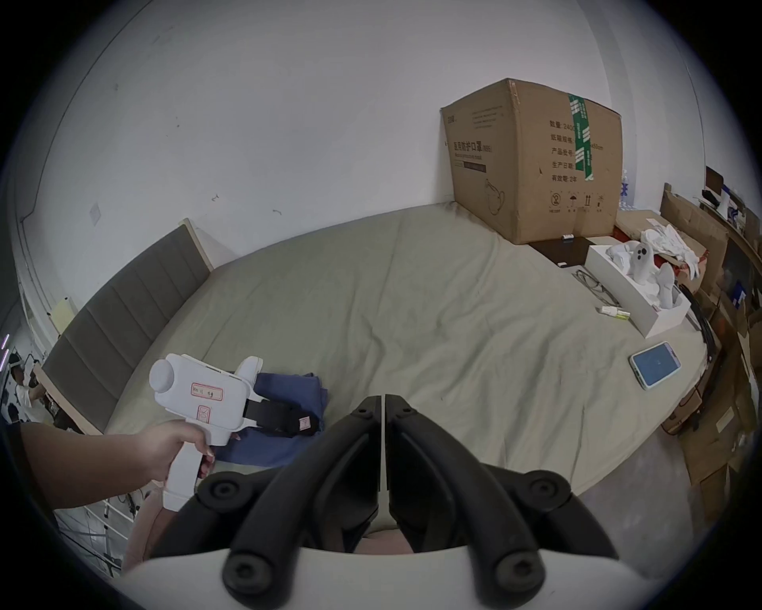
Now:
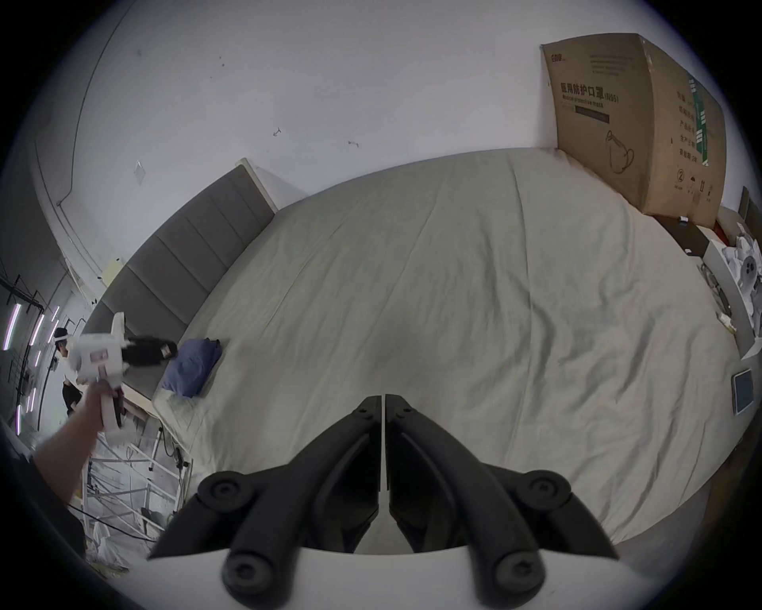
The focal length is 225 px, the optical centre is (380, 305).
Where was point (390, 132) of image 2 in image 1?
[307, 200]
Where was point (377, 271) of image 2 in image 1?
[275, 322]
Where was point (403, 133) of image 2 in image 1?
[318, 201]
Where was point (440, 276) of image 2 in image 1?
[314, 323]
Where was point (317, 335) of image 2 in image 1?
[230, 370]
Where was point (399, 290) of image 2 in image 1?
[286, 336]
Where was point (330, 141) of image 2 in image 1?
[258, 208]
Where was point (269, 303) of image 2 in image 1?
[200, 349]
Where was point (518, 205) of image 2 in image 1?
[390, 261]
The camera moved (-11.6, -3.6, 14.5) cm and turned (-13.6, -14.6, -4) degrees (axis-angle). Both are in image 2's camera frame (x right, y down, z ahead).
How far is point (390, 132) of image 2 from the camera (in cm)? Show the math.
Match in image 1: (307, 200)
Lens distortion: too large to triangulate
Depth ≈ 78.3 cm
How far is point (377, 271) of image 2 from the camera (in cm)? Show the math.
Match in image 1: (275, 322)
Lens distortion: too large to triangulate
Depth ≈ 42.8 cm
